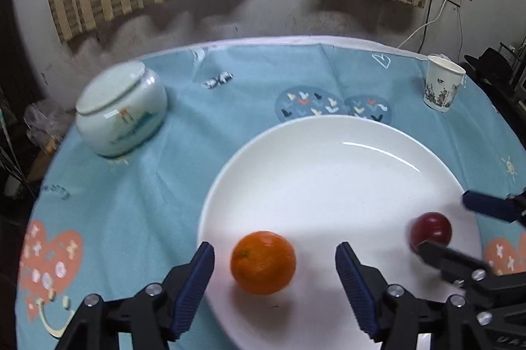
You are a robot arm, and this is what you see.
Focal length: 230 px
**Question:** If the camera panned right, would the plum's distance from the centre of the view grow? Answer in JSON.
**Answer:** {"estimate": "no"}

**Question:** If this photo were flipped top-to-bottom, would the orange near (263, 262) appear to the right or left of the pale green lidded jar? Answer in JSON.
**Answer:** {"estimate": "right"}

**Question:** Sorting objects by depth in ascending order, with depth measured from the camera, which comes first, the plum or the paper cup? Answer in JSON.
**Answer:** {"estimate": "the plum"}

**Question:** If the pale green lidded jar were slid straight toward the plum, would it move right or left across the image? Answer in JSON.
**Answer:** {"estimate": "right"}

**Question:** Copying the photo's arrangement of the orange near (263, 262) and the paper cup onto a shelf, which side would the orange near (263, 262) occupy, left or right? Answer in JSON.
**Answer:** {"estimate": "left"}

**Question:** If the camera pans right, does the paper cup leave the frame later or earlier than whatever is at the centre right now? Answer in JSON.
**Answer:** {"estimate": "later"}

